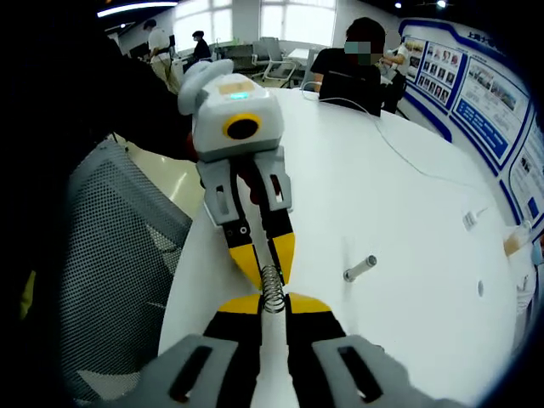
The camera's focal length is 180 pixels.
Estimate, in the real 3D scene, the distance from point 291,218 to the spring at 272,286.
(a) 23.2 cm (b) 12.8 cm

b

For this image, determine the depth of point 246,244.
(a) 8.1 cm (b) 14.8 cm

b

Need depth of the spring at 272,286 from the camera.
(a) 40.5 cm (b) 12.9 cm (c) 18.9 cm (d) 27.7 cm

b

